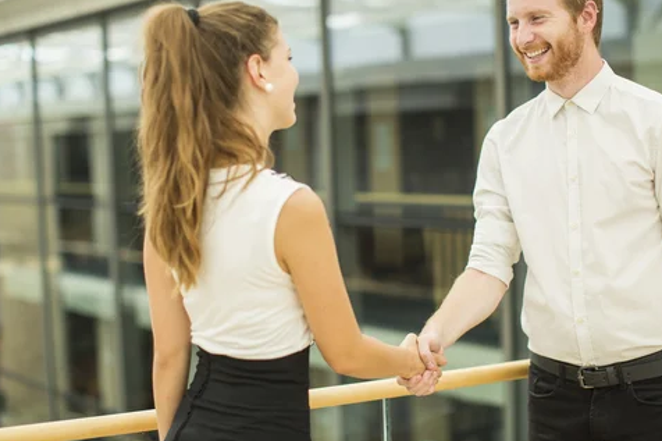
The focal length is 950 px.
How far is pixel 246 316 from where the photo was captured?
1.54 metres

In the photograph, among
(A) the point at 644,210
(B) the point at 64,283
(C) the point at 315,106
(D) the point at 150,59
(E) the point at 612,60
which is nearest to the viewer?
(D) the point at 150,59

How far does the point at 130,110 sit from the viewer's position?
28.4 feet

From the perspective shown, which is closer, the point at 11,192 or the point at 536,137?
the point at 536,137

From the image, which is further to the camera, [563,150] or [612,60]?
[612,60]

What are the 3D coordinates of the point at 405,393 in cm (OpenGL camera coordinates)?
(18, -43, -237)

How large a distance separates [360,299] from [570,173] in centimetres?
452

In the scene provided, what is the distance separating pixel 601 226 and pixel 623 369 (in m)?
0.30

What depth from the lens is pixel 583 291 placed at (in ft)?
6.73

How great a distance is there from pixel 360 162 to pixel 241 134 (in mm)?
4874

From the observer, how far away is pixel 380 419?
102 inches

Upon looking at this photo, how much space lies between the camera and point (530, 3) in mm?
2072

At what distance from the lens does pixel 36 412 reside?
1033 centimetres

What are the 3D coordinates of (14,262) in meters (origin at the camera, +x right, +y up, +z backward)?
(-3.55, -0.47, -10.73)

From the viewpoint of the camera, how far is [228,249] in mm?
1527

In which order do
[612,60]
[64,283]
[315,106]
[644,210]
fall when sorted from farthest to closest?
[64,283]
[315,106]
[612,60]
[644,210]

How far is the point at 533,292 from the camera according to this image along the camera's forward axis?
83.9 inches

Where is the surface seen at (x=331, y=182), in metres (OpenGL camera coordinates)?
(0.00, 0.26, -6.53)

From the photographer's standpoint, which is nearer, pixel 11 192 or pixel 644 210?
pixel 644 210

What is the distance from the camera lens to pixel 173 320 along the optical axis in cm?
166

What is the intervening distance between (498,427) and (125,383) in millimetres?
4745

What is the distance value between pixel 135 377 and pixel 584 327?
734 centimetres
